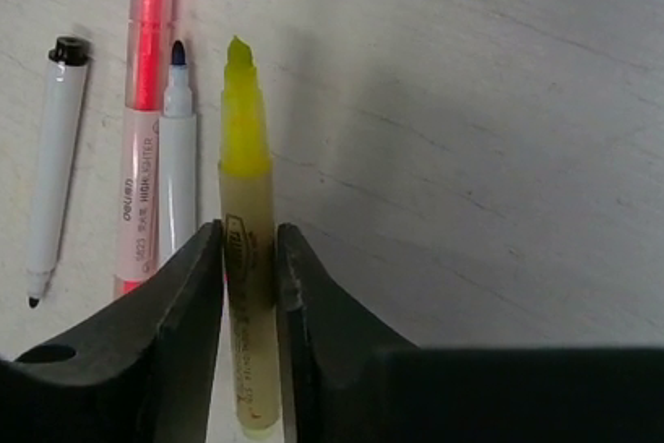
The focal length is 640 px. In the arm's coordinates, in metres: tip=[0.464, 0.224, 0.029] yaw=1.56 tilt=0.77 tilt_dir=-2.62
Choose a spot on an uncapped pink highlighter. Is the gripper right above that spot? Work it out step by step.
Uncapped pink highlighter: at (148, 78)
Spot straight below the gripper: (267, 225)
Offset right in the picture ≈ -0.026 m
Offset up in the picture ≈ 0.036 m
Picture right, in the arm's axes = (cos(yaw), sin(yaw)) = (cos(1.56), sin(1.56)) = (0.011, 1.000)
Picture up, in the arm's axes = (-sin(yaw), cos(yaw)) = (-1.000, 0.011)
Move = offset right · picture right + offset up · picture up = -0.026 · (0.011, 1.000) + 0.036 · (-1.000, 0.011) = (-0.036, -0.026) m
Target = tip + move = (0.464, 0.224) + (-0.036, -0.026) = (0.428, 0.198) m
Distance to move = √((-0.036)² + (-0.026)²) = 0.044 m
Lined up (within 0.02 m)? 0.044 ≥ 0.02, so no
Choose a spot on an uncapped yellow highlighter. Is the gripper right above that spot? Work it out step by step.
Uncapped yellow highlighter: at (245, 141)
Spot straight below the gripper: (267, 225)
Offset right in the picture ≈ 0.008 m, after correcting for the viewing angle (in raw pixels, the point is left of the landing spot)
Offset up in the picture ≈ 0.026 m
Picture right, in the arm's axes = (cos(yaw), sin(yaw)) = (cos(1.56), sin(1.56)) = (0.011, 1.000)
Picture up, in the arm's axes = (-sin(yaw), cos(yaw)) = (-1.000, 0.011)
Move = offset right · picture right + offset up · picture up = 0.008 · (0.011, 1.000) + 0.026 · (-1.000, 0.011) = (-0.026, 0.008) m
Target = tip + move = (0.464, 0.224) + (-0.026, 0.008) = (0.438, 0.232) m
Distance to move = √((-0.026)² + 0.008²) = 0.027 m
Lined up (within 0.02 m)? 0.027 ≥ 0.02, so no
